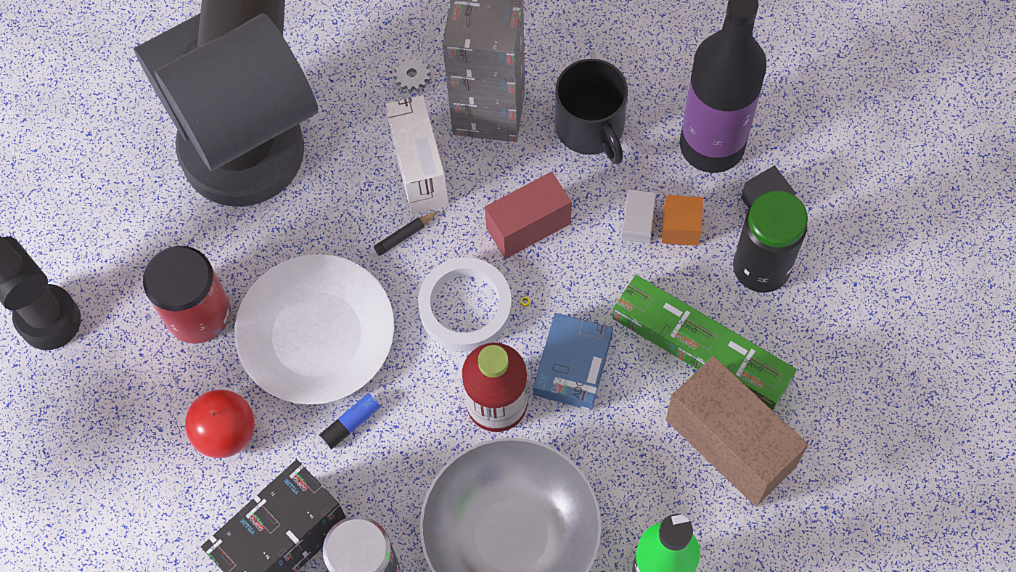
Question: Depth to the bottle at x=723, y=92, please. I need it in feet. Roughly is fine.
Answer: 5 feet

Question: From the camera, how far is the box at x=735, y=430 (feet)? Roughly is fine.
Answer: 5 feet

